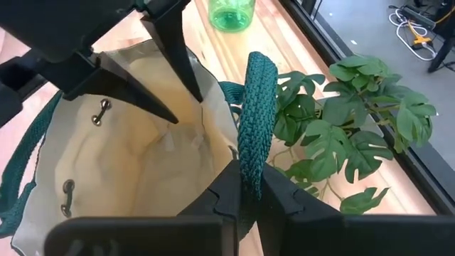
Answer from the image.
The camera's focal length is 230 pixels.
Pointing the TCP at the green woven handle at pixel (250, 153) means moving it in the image up.
